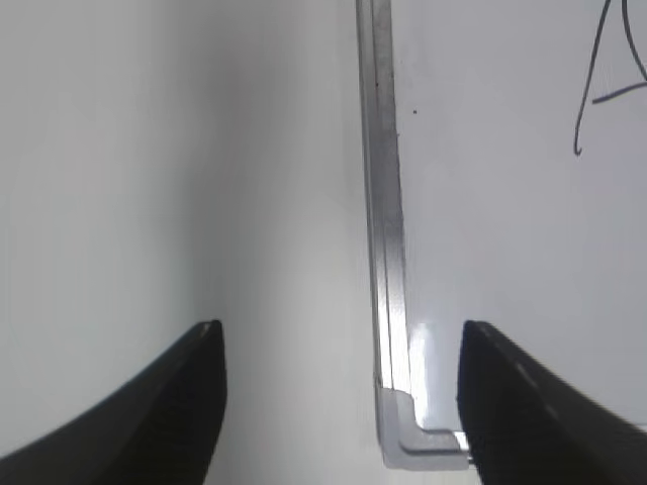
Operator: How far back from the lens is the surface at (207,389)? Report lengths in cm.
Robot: 10.9 centimeters
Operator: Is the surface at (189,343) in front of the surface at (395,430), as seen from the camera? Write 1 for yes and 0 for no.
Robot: 1
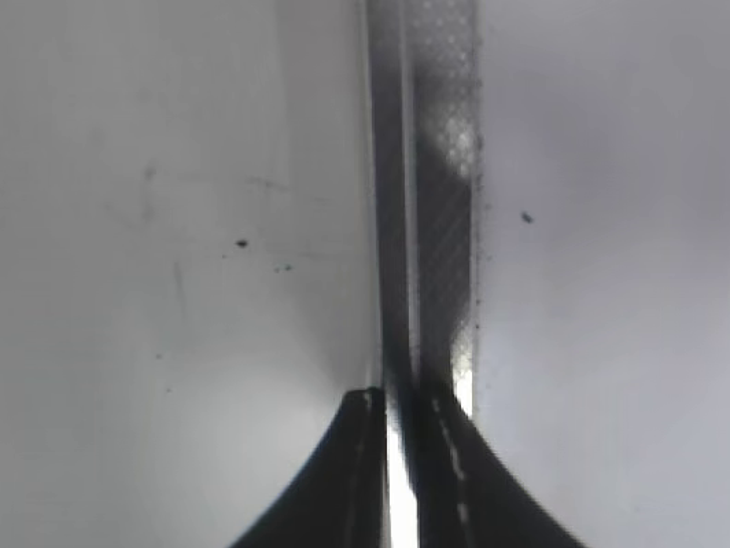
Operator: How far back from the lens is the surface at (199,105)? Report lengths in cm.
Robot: 10.5 centimeters
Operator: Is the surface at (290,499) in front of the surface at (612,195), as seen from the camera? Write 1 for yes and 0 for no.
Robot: 1
